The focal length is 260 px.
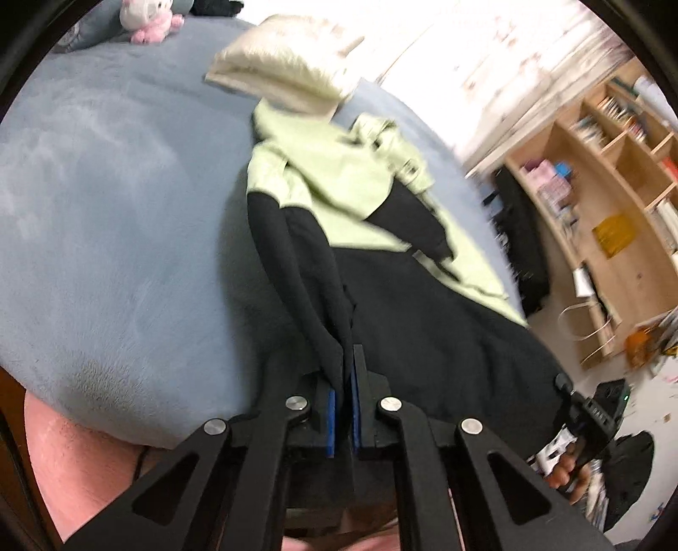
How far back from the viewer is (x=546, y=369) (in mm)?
278

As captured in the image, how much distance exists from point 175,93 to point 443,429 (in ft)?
1.568

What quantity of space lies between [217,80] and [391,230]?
42.1 centimetres

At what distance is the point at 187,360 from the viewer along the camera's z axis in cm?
14.4

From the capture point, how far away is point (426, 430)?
0.062 m

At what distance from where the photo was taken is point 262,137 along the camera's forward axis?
30.2cm

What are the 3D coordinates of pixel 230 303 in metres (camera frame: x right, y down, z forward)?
(-0.079, 0.012, 0.182)

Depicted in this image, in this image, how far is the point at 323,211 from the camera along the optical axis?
304mm

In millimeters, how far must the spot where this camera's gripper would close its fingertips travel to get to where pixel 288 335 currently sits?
76

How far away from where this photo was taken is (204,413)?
135mm

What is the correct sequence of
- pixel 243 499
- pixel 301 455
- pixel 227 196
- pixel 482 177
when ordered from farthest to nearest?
1. pixel 482 177
2. pixel 227 196
3. pixel 301 455
4. pixel 243 499

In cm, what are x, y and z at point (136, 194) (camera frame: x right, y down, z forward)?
(-17.5, -8.1, 16.6)

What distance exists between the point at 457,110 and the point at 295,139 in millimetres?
1388

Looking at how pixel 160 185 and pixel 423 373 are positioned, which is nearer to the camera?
pixel 160 185

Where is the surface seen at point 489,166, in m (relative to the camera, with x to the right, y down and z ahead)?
(0.946, -0.753, 1.300)

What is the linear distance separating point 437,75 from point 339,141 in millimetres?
1185

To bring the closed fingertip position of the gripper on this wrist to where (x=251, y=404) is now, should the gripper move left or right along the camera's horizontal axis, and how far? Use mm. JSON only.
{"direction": "left", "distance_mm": 58}

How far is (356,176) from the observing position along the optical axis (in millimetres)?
379

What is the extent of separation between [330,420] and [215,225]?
0.195 meters

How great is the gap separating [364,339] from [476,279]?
375mm

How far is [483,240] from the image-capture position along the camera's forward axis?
72.3 cm

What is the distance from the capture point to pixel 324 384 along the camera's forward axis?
90 mm

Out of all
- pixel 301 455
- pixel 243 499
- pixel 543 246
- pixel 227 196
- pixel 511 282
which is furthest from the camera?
pixel 543 246

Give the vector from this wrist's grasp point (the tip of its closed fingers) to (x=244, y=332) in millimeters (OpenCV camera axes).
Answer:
(-67, -2, 48)

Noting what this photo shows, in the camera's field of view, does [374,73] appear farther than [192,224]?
Yes

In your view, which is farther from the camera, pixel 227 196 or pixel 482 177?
pixel 482 177

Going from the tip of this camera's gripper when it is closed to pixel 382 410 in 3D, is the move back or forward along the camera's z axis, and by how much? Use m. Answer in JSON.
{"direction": "back", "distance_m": 0.058}
